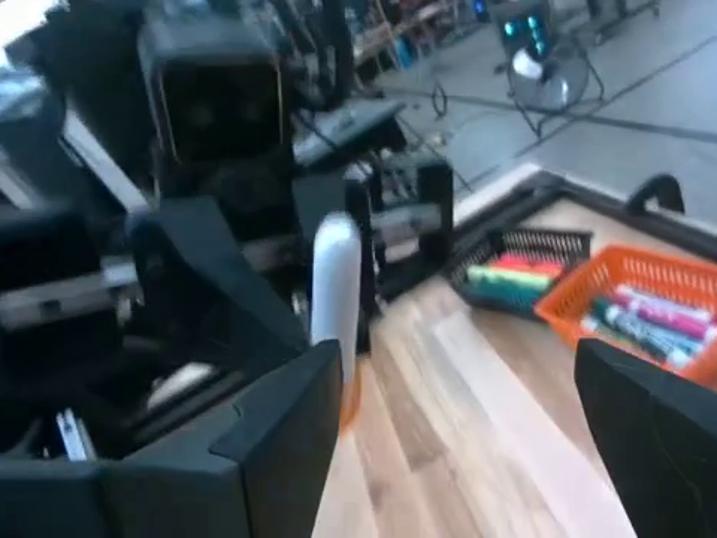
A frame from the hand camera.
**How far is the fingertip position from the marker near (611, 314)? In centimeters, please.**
36.8 centimeters

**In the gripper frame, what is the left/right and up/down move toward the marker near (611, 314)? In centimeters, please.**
16.8 centimeters right and 13.4 centimeters down

